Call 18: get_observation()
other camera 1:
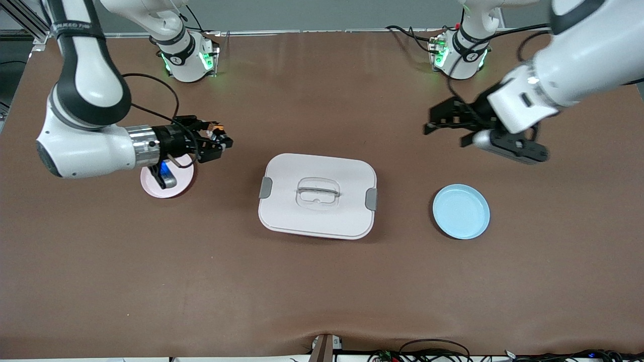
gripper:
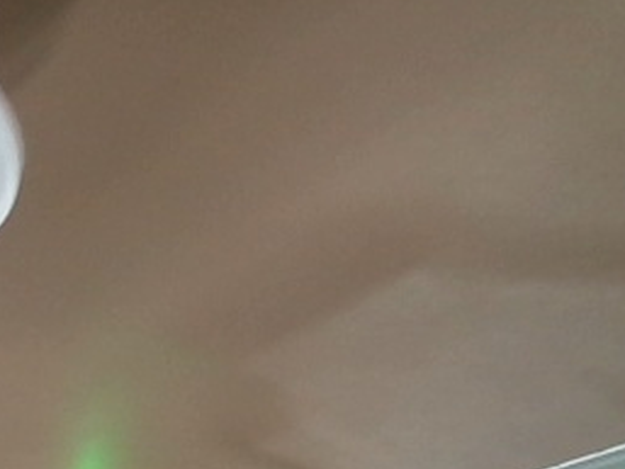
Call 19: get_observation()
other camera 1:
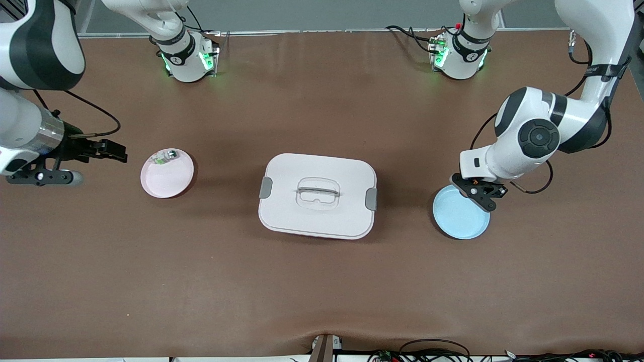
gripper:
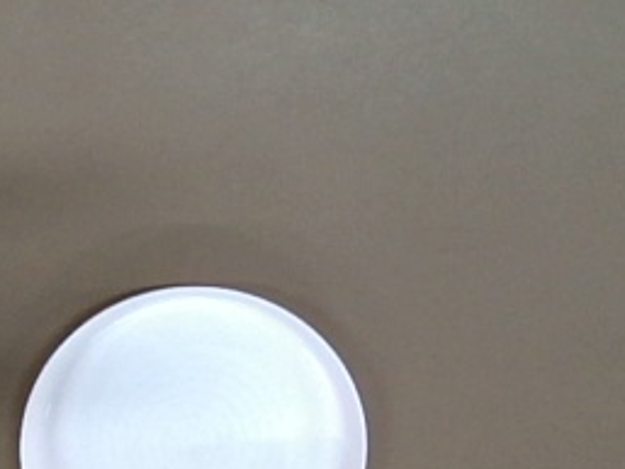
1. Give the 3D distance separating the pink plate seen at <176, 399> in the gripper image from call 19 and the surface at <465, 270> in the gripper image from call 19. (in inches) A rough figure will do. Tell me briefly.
Approximately 7 in.
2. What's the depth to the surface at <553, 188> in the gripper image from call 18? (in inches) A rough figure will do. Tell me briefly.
Somewhere near 22 in.
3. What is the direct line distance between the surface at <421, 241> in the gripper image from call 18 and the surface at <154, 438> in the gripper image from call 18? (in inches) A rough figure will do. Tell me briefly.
approx 14 in
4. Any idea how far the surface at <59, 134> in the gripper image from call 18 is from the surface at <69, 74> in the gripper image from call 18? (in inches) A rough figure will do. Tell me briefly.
About 2 in.
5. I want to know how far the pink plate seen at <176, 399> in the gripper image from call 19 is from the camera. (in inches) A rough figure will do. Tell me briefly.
Depth: 20 in.
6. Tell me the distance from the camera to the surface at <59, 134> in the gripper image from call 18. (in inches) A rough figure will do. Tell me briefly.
Roughly 20 in from the viewpoint.
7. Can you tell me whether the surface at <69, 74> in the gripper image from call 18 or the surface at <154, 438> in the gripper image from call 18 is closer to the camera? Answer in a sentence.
That's the surface at <69, 74> in the gripper image from call 18.
